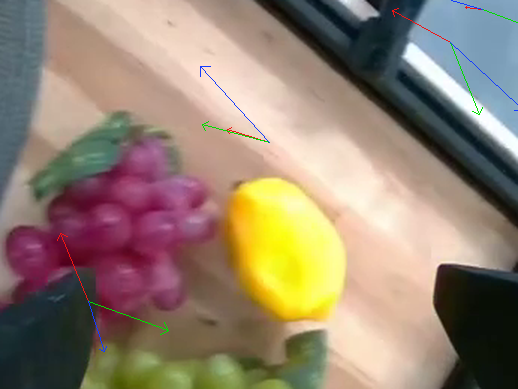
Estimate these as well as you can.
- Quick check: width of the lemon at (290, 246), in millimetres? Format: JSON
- {"estimate_mm": 54}
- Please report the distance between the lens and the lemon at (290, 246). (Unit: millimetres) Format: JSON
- {"estimate_mm": 208}
